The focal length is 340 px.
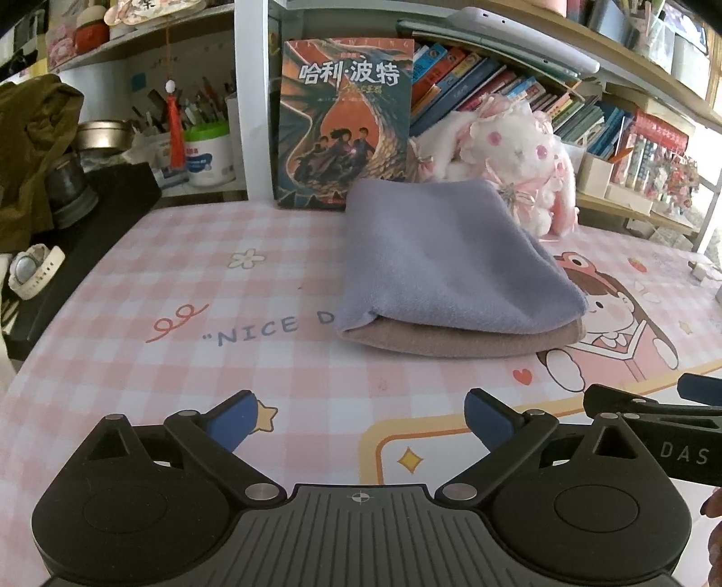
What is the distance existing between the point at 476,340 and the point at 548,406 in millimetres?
74

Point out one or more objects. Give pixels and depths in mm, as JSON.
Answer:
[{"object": "dragon cover", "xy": [345, 122], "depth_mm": 360}, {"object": "pink checked mat", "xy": [190, 289], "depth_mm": 292}, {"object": "dusty-pink cloth", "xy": [456, 339], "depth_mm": 229}, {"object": "lavender cloth", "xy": [447, 267], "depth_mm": 240}]

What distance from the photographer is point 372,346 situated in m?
0.230

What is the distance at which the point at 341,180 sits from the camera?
0.393 meters

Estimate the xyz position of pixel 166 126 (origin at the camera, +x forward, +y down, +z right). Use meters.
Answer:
(0.509, -0.363, -0.385)

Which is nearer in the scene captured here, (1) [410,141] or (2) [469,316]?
(2) [469,316]

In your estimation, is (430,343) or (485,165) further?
(485,165)

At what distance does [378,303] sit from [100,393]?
0.728 ft

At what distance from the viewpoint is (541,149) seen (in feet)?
1.099

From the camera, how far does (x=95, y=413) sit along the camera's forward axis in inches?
7.15

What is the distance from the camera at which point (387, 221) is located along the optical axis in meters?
0.272

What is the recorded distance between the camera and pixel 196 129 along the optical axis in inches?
17.58

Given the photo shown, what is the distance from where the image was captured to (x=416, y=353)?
0.232 m

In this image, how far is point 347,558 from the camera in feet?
0.142

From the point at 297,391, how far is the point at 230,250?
203 mm

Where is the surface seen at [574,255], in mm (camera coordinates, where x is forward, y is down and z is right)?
(379, -74, 282)

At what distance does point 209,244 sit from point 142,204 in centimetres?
19.8

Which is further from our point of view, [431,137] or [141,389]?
[431,137]
